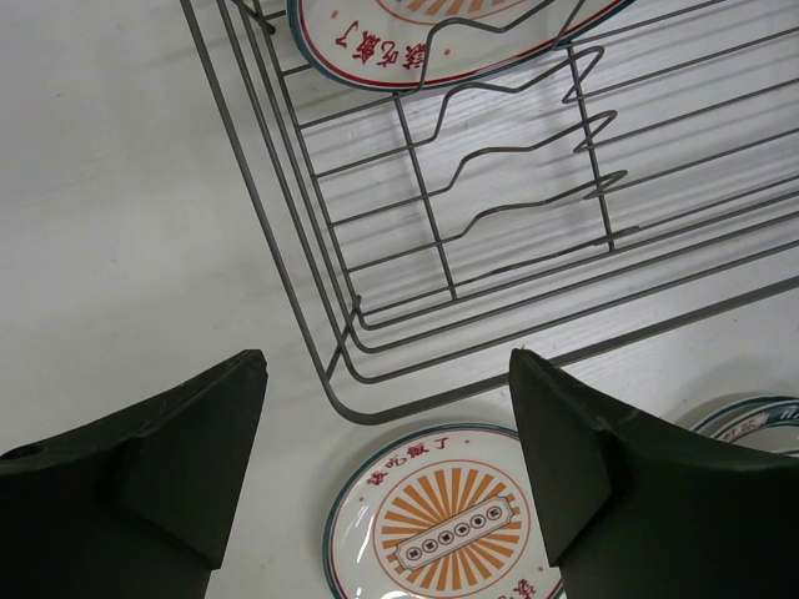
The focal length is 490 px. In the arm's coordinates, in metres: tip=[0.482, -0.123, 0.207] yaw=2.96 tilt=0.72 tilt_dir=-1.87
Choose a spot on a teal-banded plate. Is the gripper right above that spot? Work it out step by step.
Teal-banded plate: at (367, 44)
Going straight down, the gripper lands at: (367, 283)
Error right in the picture ≈ 0.000 m
Error up in the picture ≈ 0.129 m
Picture right, in the arm's axes = (cos(yaw), sin(yaw)) = (cos(2.96), sin(2.96)) = (-0.984, 0.181)
Picture up, in the arm's axes = (-sin(yaw), cos(yaw)) = (-0.181, -0.984)
Move = error right · picture right + error up · picture up = 0.000 · (-0.984, 0.181) + 0.129 · (-0.181, -0.984) = (-0.023, -0.127) m
New position = tip + move = (0.482, -0.123) + (-0.023, -0.127) = (0.459, -0.250) m
Distance to move = √((-0.023)² + (-0.127)²) = 0.129 m
Lined up (within 0.02 m)? 0.129 ≥ 0.02, so no
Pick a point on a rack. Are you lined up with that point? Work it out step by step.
Rack: at (542, 205)
Going straight down, the gripper lands at: (367, 283)
Error right in the picture ≈ 0.121 m
Error up in the picture ≈ 0.052 m
Picture right, in the arm's axes = (cos(yaw), sin(yaw)) = (cos(2.96), sin(2.96)) = (-0.984, 0.181)
Picture up, in the arm's axes = (-sin(yaw), cos(yaw)) = (-0.181, -0.984)
Move = error right · picture right + error up · picture up = 0.121 · (-0.984, 0.181) + 0.052 · (-0.181, -0.984) = (-0.128, -0.029) m
New position = tip + move = (0.482, -0.123) + (-0.128, -0.029) = (0.354, -0.152) m
Distance to move = √((-0.128)² + (-0.029)²) = 0.131 m
Lined up (within 0.02 m)? 0.131 ≥ 0.02, so no
